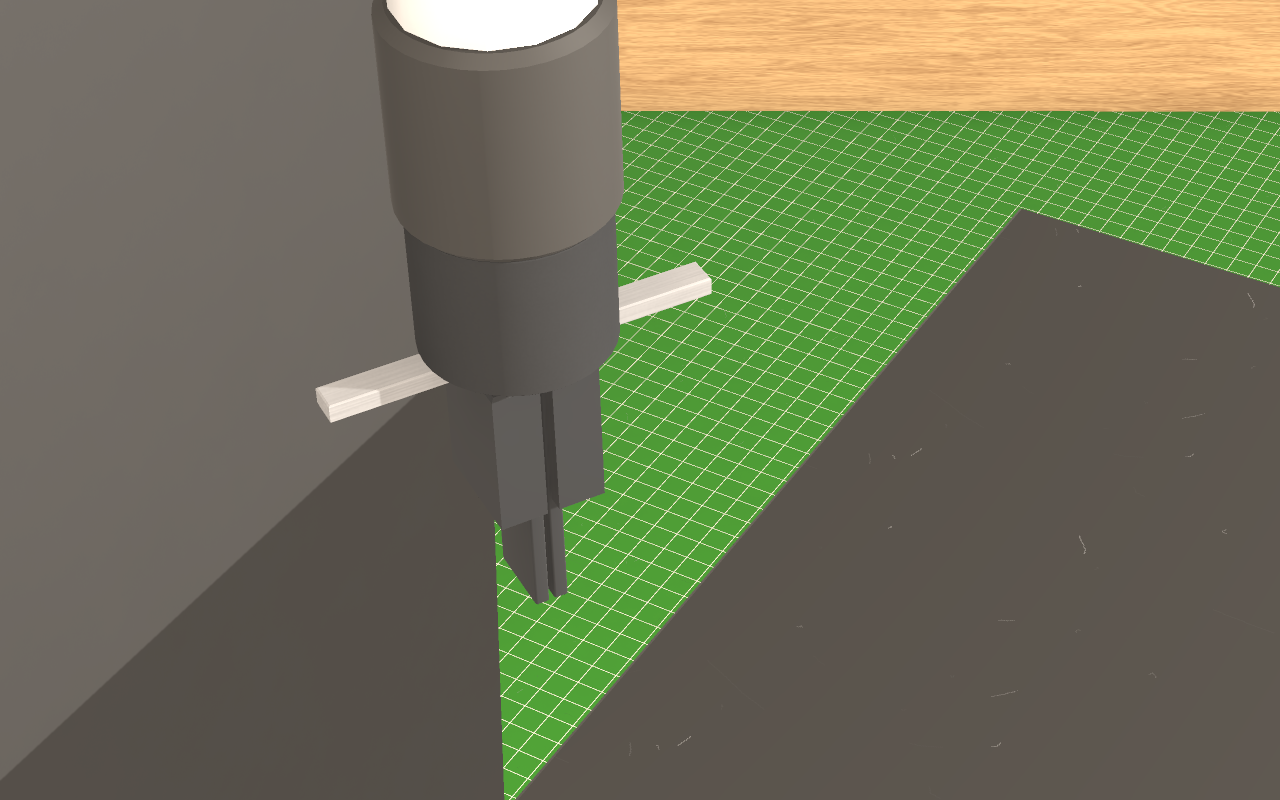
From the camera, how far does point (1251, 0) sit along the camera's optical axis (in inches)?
114.36

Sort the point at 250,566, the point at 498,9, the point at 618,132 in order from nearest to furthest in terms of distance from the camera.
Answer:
1. the point at 498,9
2. the point at 618,132
3. the point at 250,566

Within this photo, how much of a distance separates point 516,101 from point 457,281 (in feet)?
0.202

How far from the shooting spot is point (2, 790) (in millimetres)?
1246

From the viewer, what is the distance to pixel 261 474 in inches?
53.65

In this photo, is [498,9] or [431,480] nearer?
[498,9]

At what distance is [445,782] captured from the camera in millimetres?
1681

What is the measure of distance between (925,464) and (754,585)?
10.9 cm

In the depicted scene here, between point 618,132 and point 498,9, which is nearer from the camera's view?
point 498,9

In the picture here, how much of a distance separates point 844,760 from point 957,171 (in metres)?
1.965

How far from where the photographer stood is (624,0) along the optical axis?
289.8cm

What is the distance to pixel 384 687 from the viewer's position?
5.128 ft

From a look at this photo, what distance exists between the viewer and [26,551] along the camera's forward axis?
3.945 feet

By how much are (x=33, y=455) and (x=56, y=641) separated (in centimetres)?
10.9

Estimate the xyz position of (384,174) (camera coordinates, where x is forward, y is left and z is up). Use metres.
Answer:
(1.376, 0.134, 0.118)

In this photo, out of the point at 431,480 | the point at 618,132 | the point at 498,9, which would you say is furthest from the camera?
the point at 431,480

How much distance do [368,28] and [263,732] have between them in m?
0.400

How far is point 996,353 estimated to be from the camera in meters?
1.183

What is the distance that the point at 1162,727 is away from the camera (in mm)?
994

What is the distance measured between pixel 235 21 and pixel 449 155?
0.591 m

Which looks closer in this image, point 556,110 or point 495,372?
point 556,110

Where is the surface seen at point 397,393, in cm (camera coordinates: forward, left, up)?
(71.1, 6.6, 0.2)

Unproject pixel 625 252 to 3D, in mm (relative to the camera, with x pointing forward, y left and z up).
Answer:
(2756, 15, 155)
